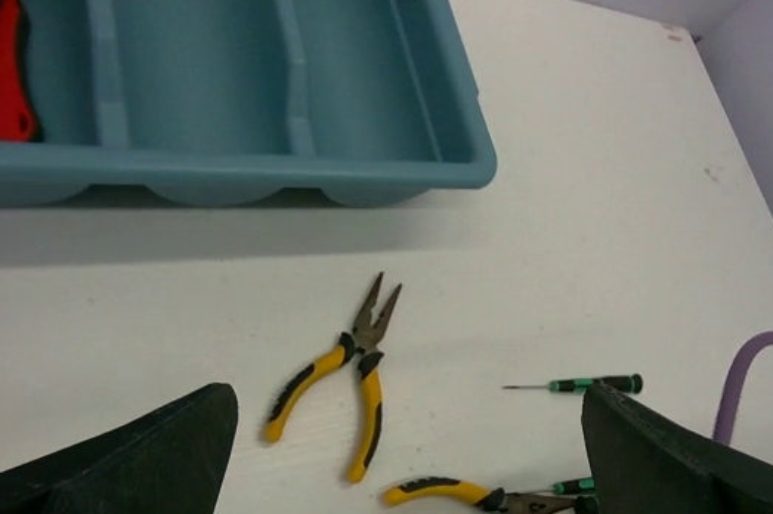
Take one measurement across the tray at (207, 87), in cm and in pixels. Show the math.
Real size ≈ 31.1 cm
Edge pixels: (28, 87), (476, 87)
Apparent size = 476 - 28 = 448 px
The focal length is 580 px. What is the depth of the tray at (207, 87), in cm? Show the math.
Depth = focal length · real size / apparent size = 580 · 31.1 / 448 = 40.3 cm
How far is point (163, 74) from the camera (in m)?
0.421
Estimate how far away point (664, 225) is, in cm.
65.6
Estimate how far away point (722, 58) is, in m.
0.860
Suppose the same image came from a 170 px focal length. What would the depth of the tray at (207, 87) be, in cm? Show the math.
Depth = focal length · real size / apparent size = 170 · 31.1 / 448 = 11.8 cm
